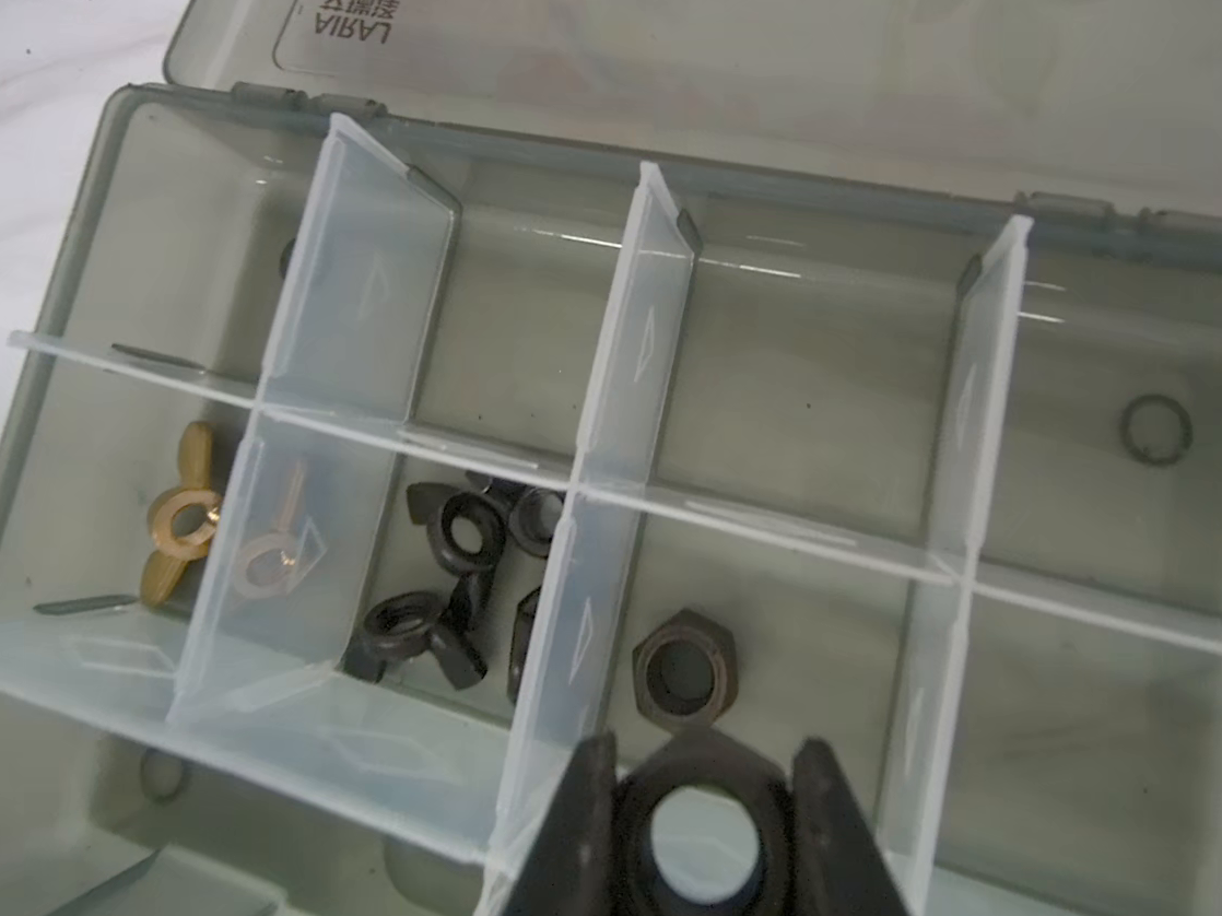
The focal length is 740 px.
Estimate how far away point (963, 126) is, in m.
0.191
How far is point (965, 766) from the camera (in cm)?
17.1
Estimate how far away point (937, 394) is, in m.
0.184
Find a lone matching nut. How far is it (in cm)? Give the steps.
Pixel: (688, 670)
Endpoints: (634, 673), (737, 666)
Size in pixels = sqrt((737 - 634)^2 + (673 - 666)^2) = 103 px
Physical size ≈ 2.4 cm
Depth = focal length * physical size / size in pixels = 740 * 2.4 / 103 = 17.2 cm
